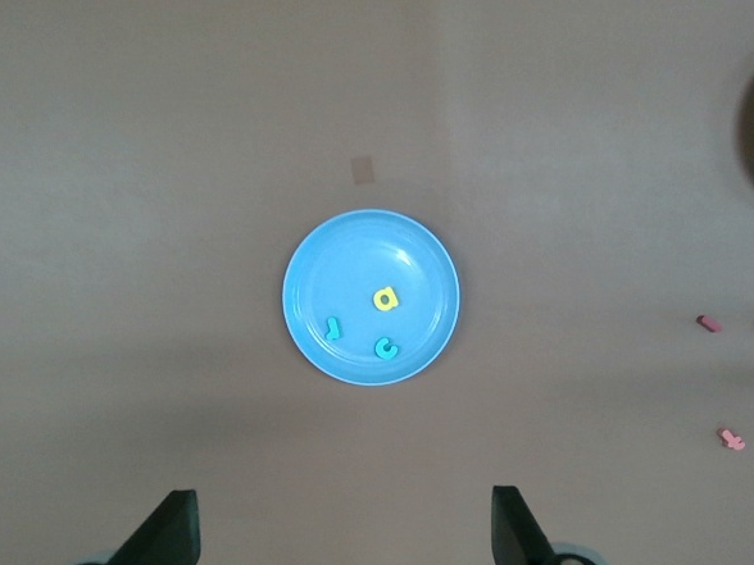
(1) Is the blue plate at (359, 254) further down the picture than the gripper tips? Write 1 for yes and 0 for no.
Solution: 0.
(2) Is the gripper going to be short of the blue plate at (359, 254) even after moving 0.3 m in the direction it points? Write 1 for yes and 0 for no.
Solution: 1
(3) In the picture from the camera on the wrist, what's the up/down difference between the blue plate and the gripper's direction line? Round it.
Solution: Estimate: 0.09 m up.
